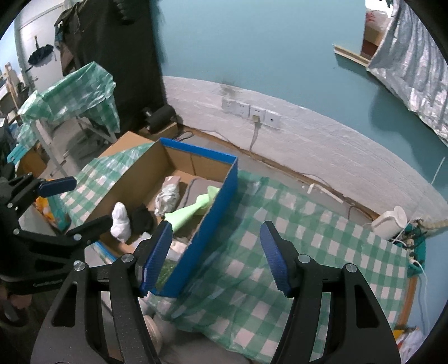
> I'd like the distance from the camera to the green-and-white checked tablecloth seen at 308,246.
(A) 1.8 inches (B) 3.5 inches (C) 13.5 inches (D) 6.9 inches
C
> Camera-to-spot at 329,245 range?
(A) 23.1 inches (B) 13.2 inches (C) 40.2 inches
B
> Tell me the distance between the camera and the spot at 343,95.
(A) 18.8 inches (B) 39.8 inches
A
